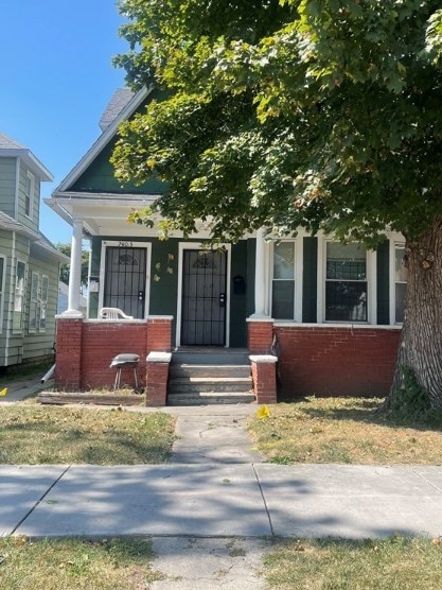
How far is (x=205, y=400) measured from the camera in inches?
376

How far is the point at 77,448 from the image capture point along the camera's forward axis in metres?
6.15

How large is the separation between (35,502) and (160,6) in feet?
21.7

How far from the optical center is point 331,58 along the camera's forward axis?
15.0 ft

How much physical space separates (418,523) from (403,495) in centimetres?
68

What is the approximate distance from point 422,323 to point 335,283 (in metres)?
4.17

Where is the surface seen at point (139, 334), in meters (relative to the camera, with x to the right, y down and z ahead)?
(-1.49, 0.72, 10.61)

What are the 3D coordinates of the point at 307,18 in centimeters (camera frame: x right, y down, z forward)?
(72, -228, 465)

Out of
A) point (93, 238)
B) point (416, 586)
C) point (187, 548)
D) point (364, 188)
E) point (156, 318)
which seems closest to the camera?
point (416, 586)

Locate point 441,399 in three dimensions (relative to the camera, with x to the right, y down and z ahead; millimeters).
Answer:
(2925, 1381, 7604)

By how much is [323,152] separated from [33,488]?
413 cm

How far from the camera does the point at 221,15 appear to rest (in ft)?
24.7

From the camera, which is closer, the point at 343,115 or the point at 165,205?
the point at 343,115

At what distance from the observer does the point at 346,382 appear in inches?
417

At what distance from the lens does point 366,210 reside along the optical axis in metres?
6.46

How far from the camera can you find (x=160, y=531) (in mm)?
3993

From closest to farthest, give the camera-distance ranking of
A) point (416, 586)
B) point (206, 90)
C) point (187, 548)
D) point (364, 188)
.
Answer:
point (416, 586) → point (187, 548) → point (364, 188) → point (206, 90)

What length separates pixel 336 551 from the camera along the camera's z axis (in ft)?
11.9

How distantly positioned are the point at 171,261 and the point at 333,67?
26.7ft

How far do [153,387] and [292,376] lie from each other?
2690 mm

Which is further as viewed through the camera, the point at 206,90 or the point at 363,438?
the point at 206,90

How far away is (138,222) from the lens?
10566mm

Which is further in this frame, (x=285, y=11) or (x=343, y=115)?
(x=285, y=11)
